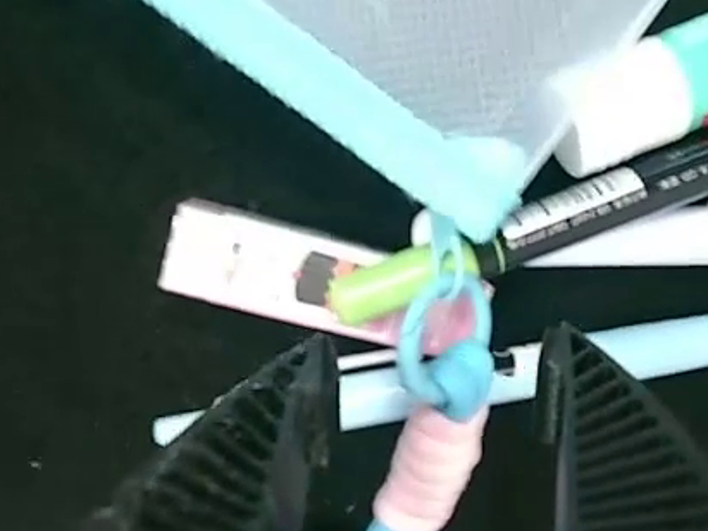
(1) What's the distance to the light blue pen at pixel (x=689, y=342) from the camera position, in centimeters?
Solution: It's roughly 16.3 cm from the lens.
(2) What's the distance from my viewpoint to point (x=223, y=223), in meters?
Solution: About 0.142 m.
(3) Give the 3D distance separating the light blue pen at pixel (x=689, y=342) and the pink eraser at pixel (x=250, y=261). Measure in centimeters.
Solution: approx 9.4 cm
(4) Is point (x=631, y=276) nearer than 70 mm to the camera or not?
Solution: no
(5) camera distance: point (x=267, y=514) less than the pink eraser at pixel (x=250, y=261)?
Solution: yes
